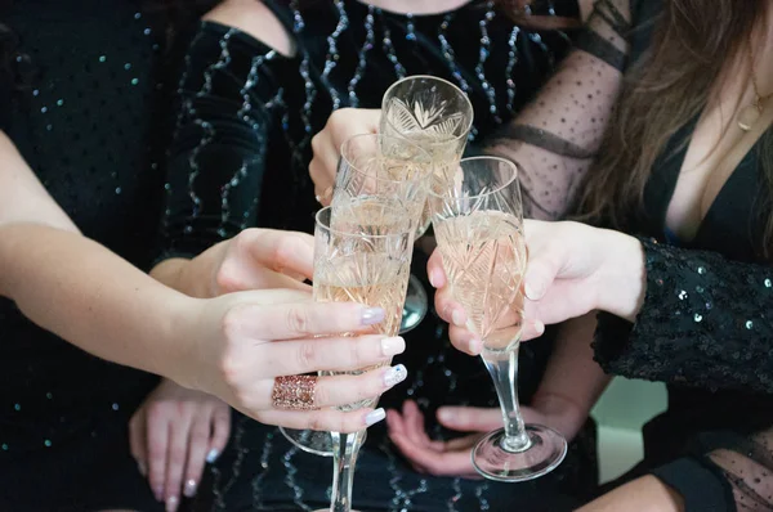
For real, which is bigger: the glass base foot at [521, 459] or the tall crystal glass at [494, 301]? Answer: The tall crystal glass, by longest dimension.
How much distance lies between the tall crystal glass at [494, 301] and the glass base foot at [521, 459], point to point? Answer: Looks like 12.8 cm.
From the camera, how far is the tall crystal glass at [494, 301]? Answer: I'd estimate 86.4 cm.
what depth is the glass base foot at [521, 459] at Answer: Approximately 93.9 cm.
